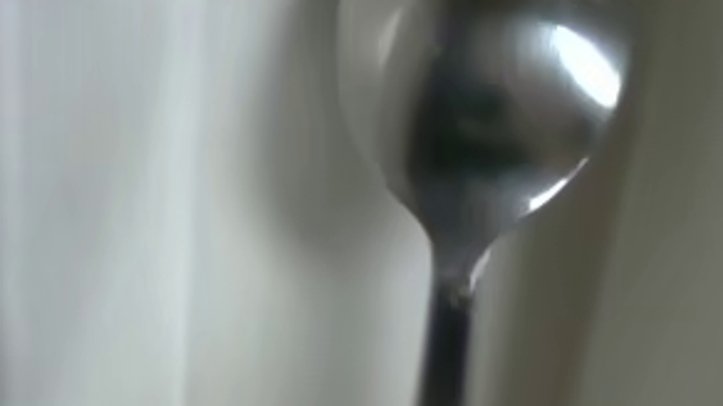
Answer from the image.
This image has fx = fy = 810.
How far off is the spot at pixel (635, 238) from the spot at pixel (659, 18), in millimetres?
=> 34 millimetres
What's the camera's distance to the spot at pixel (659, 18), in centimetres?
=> 12.1 centimetres
